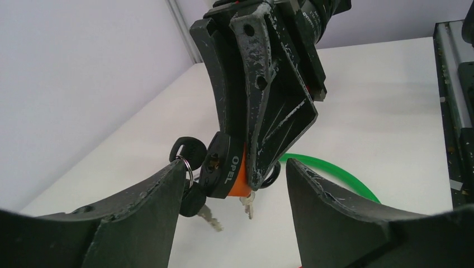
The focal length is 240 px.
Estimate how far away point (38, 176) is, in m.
0.526
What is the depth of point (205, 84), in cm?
71.0
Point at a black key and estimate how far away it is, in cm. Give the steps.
Location: (193, 201)
Endpoints: (190, 217), (197, 183)
Size in pixels = sqrt((197 - 190)^2 + (217 - 183)^2) = 35 px
Actual size ≈ 2.1 cm
Depth = focal length * actual size / size in pixels = 240 * 2.1 / 35 = 14.4 cm
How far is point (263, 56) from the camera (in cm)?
14.3
